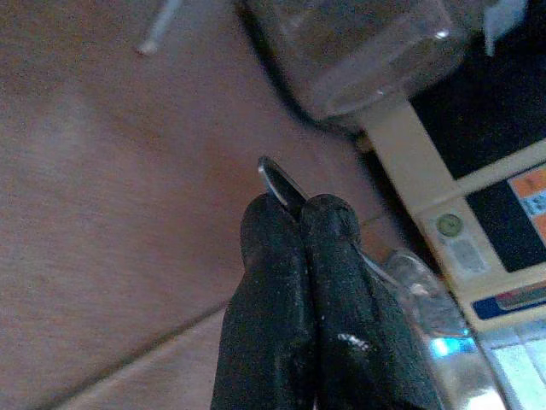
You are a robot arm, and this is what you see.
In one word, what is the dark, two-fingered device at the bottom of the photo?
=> Gripper
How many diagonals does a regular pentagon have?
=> A regular pentagon has five diagonals.
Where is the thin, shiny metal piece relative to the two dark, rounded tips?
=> Between them
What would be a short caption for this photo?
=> Gripper above a tiled surface
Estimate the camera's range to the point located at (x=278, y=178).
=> 0.113 meters
